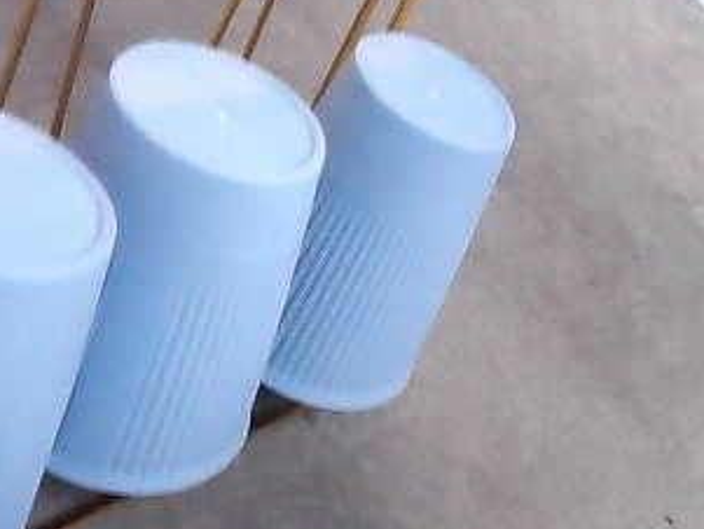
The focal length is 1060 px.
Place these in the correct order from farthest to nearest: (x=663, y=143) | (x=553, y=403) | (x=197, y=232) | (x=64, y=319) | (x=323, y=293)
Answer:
1. (x=663, y=143)
2. (x=553, y=403)
3. (x=323, y=293)
4. (x=197, y=232)
5. (x=64, y=319)

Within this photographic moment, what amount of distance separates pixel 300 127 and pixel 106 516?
0.153 metres

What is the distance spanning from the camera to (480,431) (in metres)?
0.462

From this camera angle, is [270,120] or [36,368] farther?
[270,120]

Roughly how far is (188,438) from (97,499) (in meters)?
0.068

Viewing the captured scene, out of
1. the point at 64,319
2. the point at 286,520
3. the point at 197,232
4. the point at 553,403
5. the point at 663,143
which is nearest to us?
the point at 64,319

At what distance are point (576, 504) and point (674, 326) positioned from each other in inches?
6.70

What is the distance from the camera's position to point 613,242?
617 millimetres

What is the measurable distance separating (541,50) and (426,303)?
423mm

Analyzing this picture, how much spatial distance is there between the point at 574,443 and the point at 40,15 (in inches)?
12.30

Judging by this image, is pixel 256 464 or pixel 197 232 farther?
pixel 256 464

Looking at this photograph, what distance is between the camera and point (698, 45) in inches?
34.43

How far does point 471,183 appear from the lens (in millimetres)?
332

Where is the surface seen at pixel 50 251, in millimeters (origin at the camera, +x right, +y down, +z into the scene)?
(-61, -2, 225)

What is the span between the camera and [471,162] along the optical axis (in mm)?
325

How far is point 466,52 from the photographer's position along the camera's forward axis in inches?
26.95

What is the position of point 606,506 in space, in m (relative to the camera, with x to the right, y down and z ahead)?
(0.115, 0.109, 0.465)

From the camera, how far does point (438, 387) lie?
0.470m

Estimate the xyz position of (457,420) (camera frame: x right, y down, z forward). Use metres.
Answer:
(0.046, 0.068, 0.461)

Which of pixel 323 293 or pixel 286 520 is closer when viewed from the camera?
pixel 323 293

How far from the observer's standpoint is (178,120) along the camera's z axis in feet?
0.892

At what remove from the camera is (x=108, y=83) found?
0.898ft

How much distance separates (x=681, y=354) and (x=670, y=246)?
9.5cm
